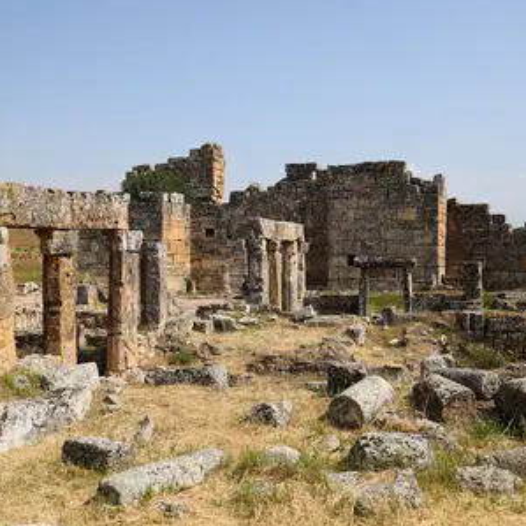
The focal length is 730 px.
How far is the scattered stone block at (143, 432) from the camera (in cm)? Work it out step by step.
Edge pixels: (149, 414), (138, 446)
Actual size ≈ 36.4 cm
Size in the image = √((149 - 138)² + (446 - 414)²) = 34 px
Distance = focal length · actual size / size in the image = 730 · 36.4 / 34 = 781.5 cm
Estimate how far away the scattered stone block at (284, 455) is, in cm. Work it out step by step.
Edge pixels: (263, 451), (300, 458)
Actual size ≈ 35.6 cm
Size in the image = √((300 - 263)² + (458 - 451)²) = 38 px
Distance = focal length · actual size / size in the image = 730 · 35.6 / 38 = 683.9 cm
